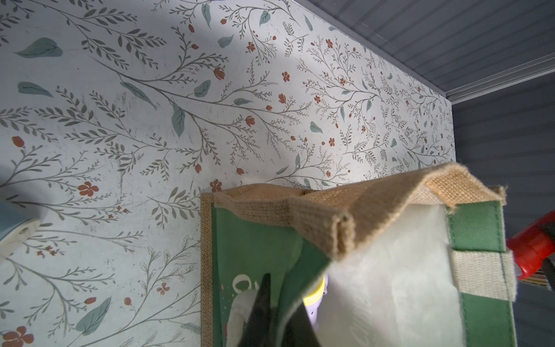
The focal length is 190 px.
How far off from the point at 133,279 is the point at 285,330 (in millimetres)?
228

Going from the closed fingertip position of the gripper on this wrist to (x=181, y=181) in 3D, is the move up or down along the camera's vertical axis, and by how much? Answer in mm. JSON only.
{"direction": "up", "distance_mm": 40}

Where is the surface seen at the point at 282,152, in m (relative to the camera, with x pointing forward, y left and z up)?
(0.326, -0.010, 0.032)

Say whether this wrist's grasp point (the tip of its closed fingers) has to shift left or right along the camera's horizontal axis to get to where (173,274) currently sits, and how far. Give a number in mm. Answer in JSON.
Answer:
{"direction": "left", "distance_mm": 124}

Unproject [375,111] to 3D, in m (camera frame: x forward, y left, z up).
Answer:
(0.468, -0.239, 0.139)

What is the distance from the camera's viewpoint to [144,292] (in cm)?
21.7

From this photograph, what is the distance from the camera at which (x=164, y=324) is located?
0.734 ft

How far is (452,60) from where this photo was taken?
1.838ft

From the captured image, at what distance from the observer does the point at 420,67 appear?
593mm

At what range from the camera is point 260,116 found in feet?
1.018

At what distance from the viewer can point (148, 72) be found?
0.237 metres

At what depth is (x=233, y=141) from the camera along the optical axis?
11.18 inches

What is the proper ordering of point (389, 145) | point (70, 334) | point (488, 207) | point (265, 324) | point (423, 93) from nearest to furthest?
point (265, 324)
point (488, 207)
point (70, 334)
point (389, 145)
point (423, 93)

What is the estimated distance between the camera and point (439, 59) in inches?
21.88

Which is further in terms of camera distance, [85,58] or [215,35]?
[215,35]

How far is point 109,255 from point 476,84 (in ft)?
3.355

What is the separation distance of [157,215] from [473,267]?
0.333 m

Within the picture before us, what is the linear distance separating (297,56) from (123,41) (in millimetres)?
262

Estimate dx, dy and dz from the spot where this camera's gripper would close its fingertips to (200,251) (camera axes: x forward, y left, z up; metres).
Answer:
(0.153, 0.097, -0.043)

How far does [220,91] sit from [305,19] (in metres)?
0.241

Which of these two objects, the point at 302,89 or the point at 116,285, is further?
the point at 302,89

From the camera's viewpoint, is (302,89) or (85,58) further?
(302,89)

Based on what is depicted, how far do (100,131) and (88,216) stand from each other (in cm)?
8.5

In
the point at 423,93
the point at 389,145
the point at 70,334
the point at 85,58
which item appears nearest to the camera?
the point at 70,334

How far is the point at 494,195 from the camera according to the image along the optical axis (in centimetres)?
15.1

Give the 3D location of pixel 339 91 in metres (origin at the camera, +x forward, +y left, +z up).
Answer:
(0.410, -0.134, 0.162)

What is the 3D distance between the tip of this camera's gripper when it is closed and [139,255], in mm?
201
